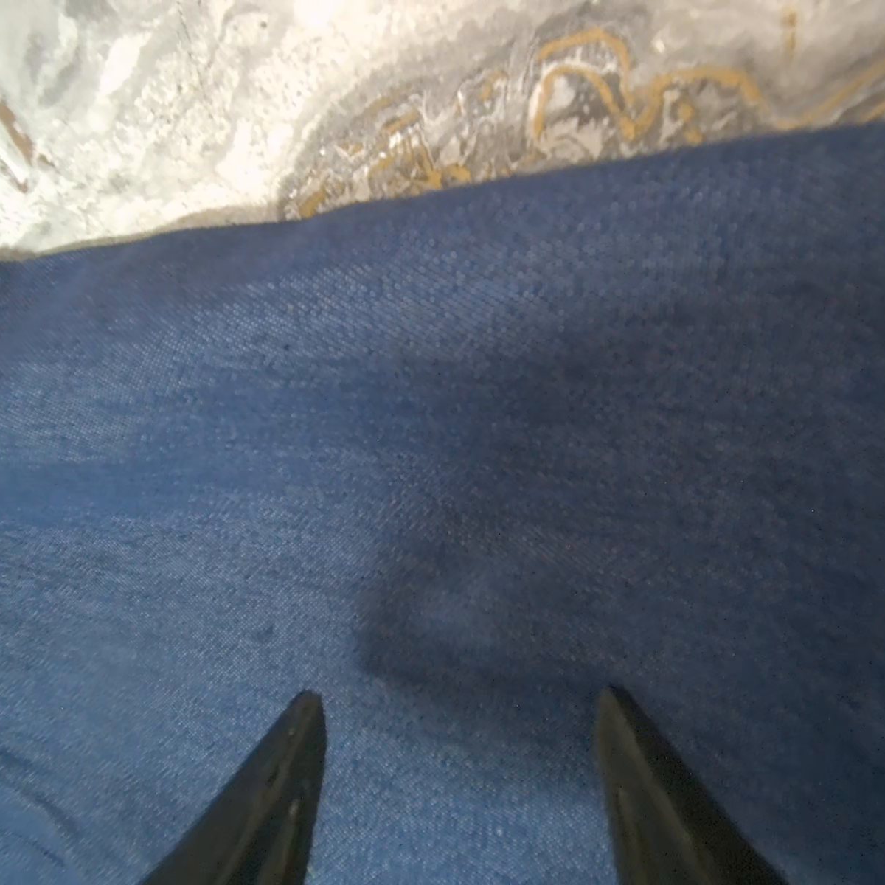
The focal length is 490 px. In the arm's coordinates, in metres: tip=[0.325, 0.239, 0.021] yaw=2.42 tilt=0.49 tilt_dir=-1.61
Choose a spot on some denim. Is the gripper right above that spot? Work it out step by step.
Denim: pixel (742, 428)
Going straight down, the gripper lands at: (479, 697)
Offset right in the picture ~ 0.047 m
Offset up in the picture ~ 0.053 m
Picture right, in the arm's axes = (cos(yaw), sin(yaw)) = (cos(2.42), sin(2.42)) = (-0.751, 0.661)
Picture up, in the arm's axes = (-sin(yaw), cos(yaw)) = (-0.661, -0.751)
Move = offset right * picture right + offset up * picture up = 0.047 * (-0.751, 0.661) + 0.053 * (-0.661, -0.751) = (-0.070, -0.009) m
New position = tip + move = (0.325, 0.239) + (-0.070, -0.009) = (0.255, 0.230) m
Distance to move = sqrt((-0.070)**2 + (-0.009)**2) = 0.071 m
Lined up (within 0.02 m)? 0.071 >= 0.02, so no
